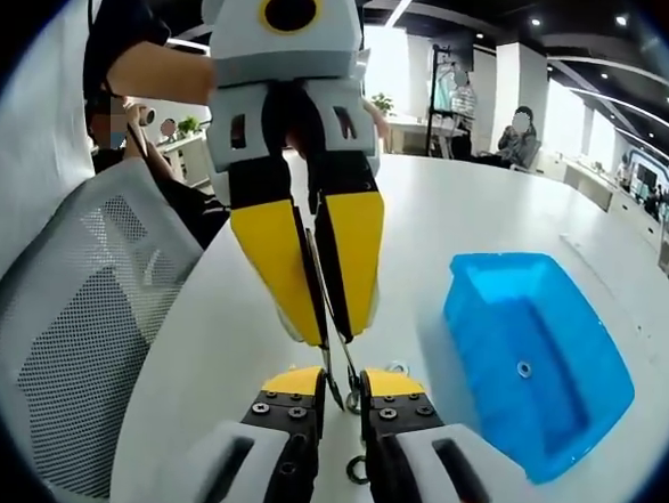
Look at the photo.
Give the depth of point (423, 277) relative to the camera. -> The depth is 0.223 m.
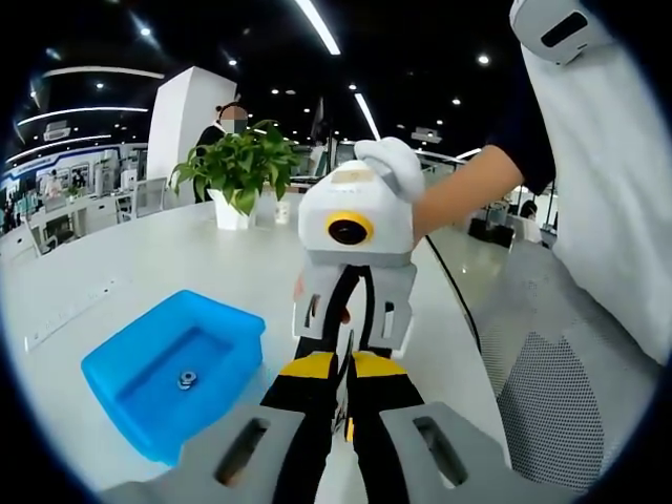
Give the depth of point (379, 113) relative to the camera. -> The depth is 4.189 m.
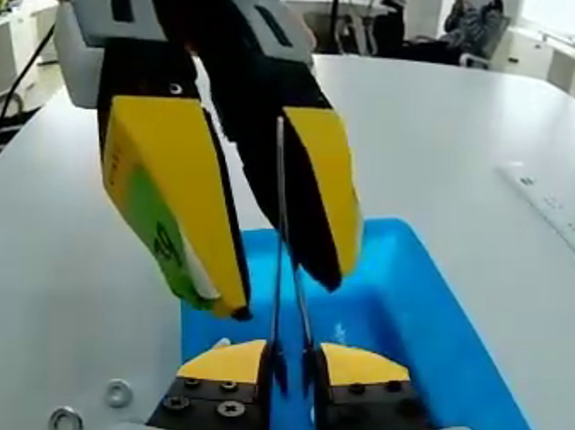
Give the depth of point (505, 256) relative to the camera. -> The depth is 0.247 m.
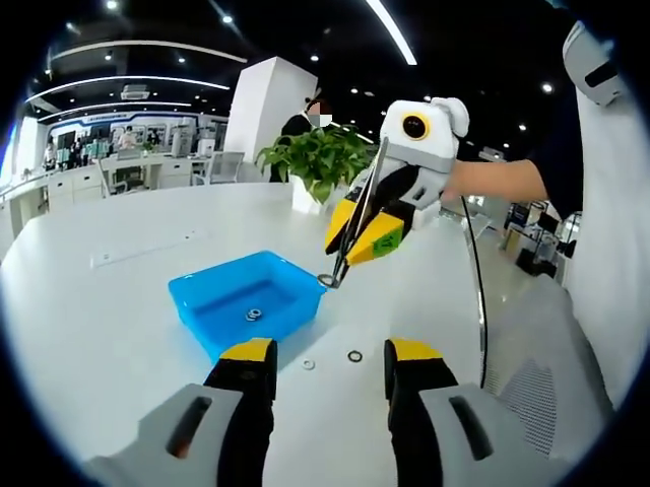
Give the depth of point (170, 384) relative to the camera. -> The depth is 0.128 m.
